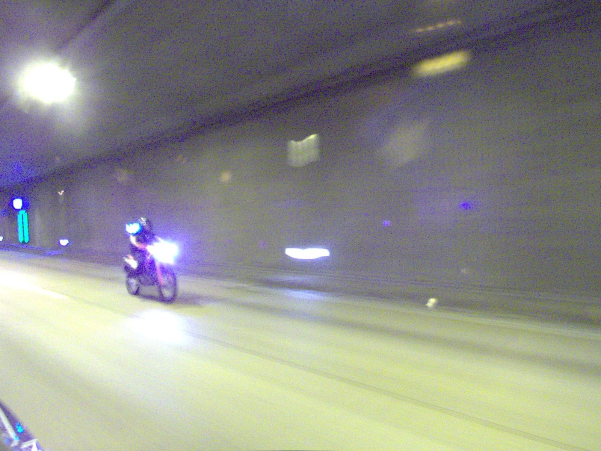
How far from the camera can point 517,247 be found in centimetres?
711

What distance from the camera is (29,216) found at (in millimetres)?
28535

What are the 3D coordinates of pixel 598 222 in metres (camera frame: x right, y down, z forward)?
(4.99, -0.05, 6.33)

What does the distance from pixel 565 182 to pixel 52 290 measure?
11.8 m

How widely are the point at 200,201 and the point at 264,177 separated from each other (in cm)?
344

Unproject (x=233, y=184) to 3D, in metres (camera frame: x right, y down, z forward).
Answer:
(-2.21, -1.31, 12.35)

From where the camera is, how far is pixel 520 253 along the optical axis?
23.3ft

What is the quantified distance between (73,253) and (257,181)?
16.4 m

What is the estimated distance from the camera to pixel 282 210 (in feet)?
35.8

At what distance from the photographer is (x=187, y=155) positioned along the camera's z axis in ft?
45.9

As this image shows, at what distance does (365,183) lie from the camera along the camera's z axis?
9.11 m

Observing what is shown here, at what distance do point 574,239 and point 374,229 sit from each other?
3865 mm

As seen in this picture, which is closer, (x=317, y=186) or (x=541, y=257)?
(x=541, y=257)

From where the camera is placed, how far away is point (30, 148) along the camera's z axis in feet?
54.2

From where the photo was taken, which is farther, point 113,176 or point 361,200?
point 113,176

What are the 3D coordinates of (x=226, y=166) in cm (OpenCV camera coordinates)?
(-248, -192, 1252)

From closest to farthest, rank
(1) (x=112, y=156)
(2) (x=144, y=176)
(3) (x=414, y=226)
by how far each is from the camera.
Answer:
(3) (x=414, y=226), (2) (x=144, y=176), (1) (x=112, y=156)

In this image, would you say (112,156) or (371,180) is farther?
(112,156)

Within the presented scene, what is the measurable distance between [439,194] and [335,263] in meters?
3.15

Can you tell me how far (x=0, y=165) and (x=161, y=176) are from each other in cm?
1224

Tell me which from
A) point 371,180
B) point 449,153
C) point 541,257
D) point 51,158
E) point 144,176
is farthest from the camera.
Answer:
point 51,158

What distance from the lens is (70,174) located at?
21.7 meters

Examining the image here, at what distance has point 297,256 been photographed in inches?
420
